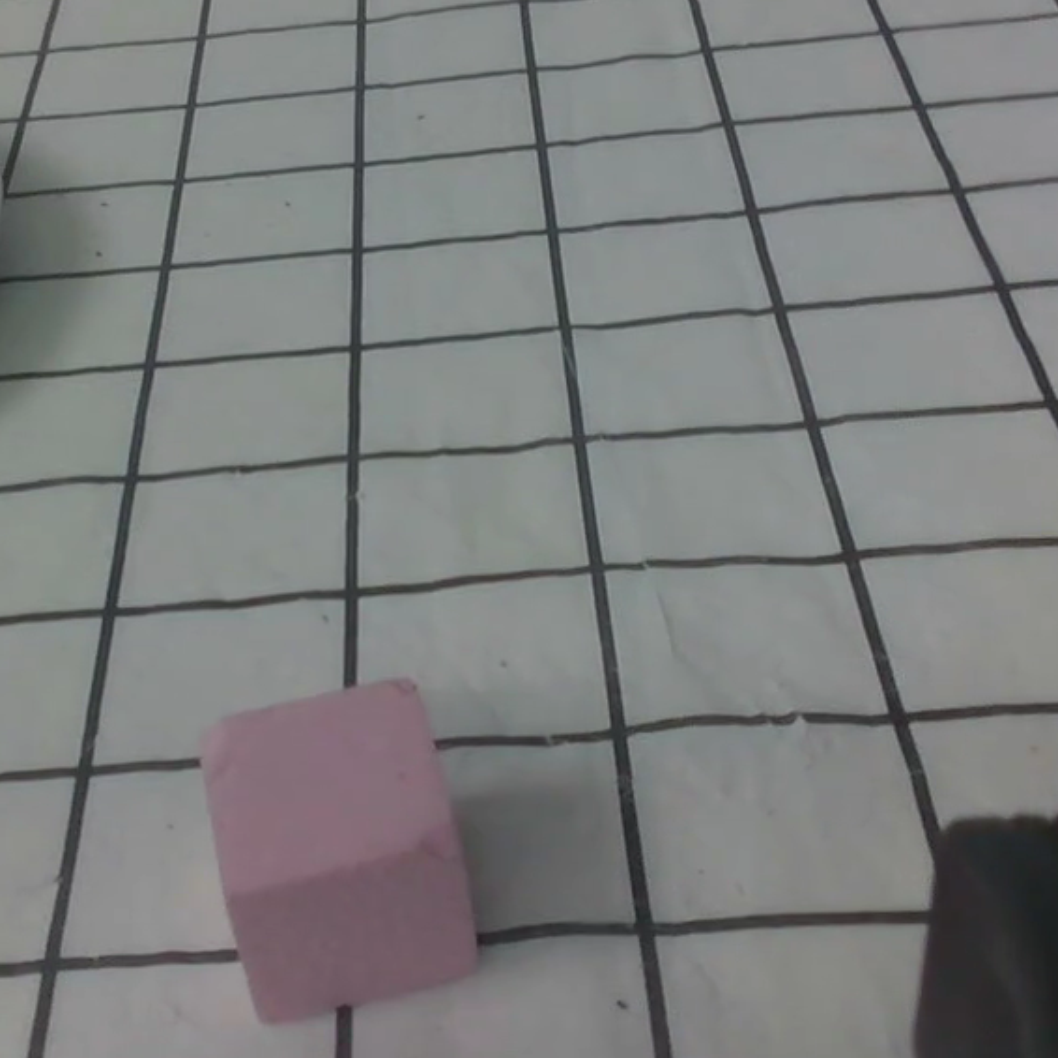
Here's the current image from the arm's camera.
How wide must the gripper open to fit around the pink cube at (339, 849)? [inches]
1.4 inches
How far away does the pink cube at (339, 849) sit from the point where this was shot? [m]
0.241 metres
